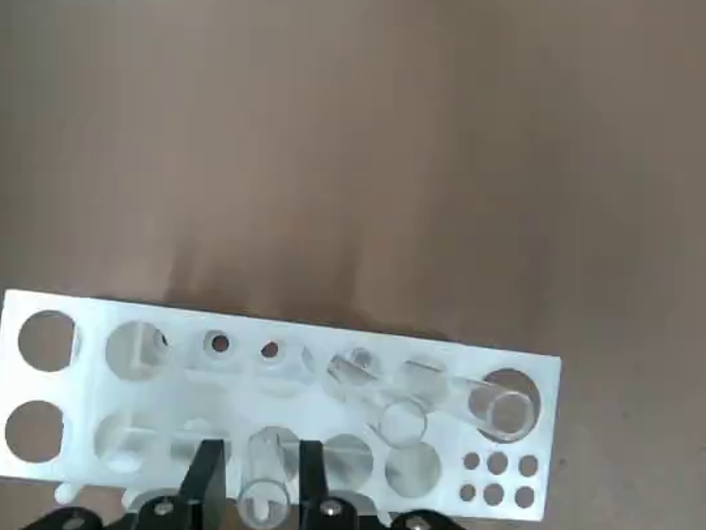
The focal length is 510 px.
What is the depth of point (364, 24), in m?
0.297
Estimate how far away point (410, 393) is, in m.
0.200
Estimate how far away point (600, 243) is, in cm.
30.7
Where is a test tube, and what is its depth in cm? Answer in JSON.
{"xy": [261, 494], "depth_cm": 16.6}
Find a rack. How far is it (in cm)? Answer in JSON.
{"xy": [42, 387], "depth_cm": 18.7}
